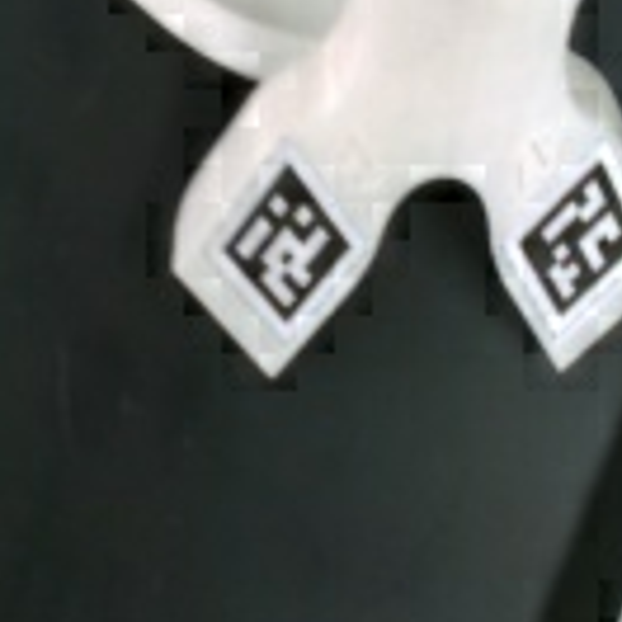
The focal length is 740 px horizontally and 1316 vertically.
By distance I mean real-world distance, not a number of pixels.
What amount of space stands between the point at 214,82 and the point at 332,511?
66mm

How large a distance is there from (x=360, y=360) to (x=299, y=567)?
0.111 ft

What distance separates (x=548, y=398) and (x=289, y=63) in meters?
0.083

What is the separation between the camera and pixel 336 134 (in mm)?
148

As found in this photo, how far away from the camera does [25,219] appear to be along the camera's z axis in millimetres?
179

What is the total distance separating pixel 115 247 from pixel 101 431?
26 millimetres

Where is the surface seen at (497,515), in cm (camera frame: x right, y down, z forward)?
(4.8, 3.0, 19.1)

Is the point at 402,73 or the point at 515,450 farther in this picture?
the point at 515,450

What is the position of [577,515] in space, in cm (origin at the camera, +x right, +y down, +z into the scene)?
(7.0, 3.0, 19.2)

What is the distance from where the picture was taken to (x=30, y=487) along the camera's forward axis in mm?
183

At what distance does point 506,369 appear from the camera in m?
0.188

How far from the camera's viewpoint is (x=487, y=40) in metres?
0.139

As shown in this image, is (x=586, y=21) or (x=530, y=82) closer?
(x=530, y=82)

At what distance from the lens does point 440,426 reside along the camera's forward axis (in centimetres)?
18.8

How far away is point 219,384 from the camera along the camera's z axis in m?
0.184

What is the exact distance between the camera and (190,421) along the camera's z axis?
184 mm

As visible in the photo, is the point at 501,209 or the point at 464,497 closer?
the point at 501,209

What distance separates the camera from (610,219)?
16.0cm

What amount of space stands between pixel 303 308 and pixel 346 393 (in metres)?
0.023

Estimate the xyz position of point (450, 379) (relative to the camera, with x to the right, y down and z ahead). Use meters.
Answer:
(0.035, 0.010, 0.187)

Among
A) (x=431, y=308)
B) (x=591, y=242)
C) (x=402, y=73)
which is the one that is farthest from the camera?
(x=431, y=308)

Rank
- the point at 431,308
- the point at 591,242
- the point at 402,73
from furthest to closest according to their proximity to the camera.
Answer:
the point at 431,308, the point at 591,242, the point at 402,73

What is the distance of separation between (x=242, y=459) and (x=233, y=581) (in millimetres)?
18
